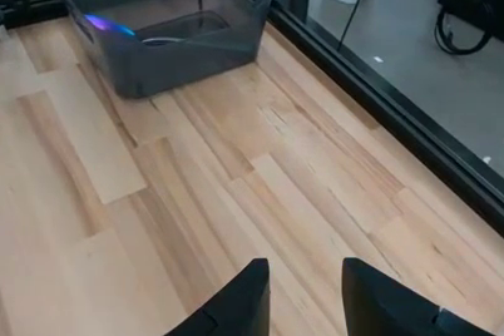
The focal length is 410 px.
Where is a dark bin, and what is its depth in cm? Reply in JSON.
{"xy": [171, 26], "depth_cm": 52.1}
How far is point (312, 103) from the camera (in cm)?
46.1
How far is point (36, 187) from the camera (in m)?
0.360
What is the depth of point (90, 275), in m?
0.316
